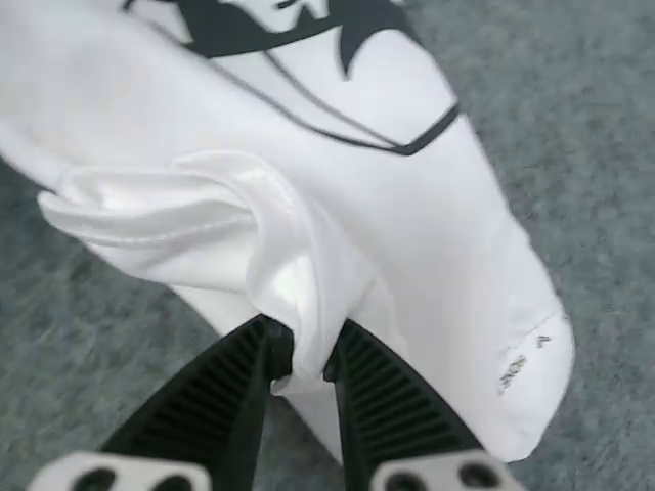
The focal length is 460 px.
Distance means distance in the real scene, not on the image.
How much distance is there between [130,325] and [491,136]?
160 millimetres

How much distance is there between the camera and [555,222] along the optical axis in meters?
0.214

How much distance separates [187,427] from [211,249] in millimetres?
58

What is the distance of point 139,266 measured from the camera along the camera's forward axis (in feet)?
0.440

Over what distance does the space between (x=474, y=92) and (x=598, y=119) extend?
2.88 inches

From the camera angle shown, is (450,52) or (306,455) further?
(450,52)

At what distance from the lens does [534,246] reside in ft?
0.685

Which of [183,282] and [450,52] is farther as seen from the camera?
[450,52]

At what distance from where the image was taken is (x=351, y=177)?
154 millimetres

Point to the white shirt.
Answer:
[308,205]

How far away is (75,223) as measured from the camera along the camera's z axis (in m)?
0.124

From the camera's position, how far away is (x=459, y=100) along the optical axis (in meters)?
0.193

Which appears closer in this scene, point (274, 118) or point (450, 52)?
point (274, 118)

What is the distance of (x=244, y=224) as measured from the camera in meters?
0.129

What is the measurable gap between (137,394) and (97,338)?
0.072 ft

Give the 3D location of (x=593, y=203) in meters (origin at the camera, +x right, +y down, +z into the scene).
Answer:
(0.123, -0.021, 0.223)

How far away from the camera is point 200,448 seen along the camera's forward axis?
0.268 ft

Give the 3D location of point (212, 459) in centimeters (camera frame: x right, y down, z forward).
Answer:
(-2.2, 3.7, 8.0)
